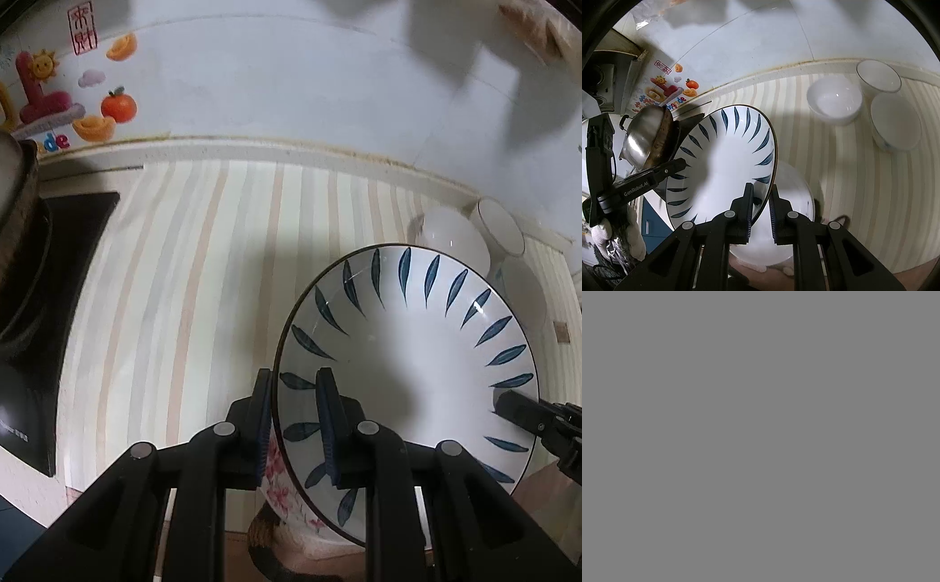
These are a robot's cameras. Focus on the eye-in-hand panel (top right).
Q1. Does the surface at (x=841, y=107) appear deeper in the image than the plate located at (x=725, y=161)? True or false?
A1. true

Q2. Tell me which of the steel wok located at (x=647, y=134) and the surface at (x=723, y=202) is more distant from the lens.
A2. the steel wok located at (x=647, y=134)

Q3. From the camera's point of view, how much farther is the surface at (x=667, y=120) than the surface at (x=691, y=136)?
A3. approx. 23.3 cm

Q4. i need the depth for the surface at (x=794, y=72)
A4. approx. 35.2 cm

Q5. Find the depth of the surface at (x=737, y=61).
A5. approx. 35.7 cm

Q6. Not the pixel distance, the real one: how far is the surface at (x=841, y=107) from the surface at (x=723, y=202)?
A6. approx. 30.3 cm

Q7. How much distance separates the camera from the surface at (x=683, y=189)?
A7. approx. 17.6 cm

